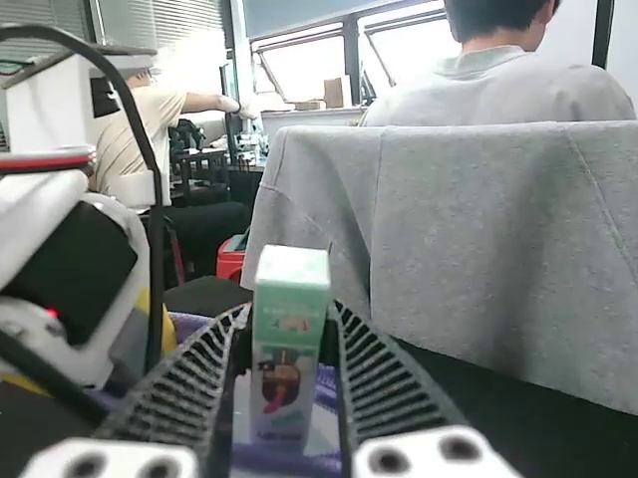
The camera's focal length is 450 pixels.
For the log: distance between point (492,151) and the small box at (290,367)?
approximately 37.1 centimetres
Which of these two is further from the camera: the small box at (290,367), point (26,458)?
point (26,458)
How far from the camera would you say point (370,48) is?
approximately 235.4 centimetres
